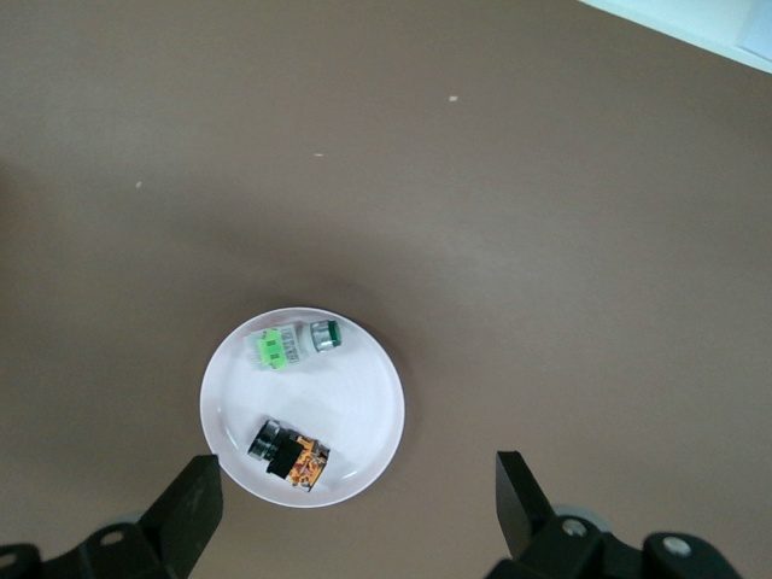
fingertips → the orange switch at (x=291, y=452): 0.270 meters
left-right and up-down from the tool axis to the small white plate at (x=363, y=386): left 0.010 meters / down 0.058 meters
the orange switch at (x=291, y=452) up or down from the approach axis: down
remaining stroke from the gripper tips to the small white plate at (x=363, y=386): 0.261 meters
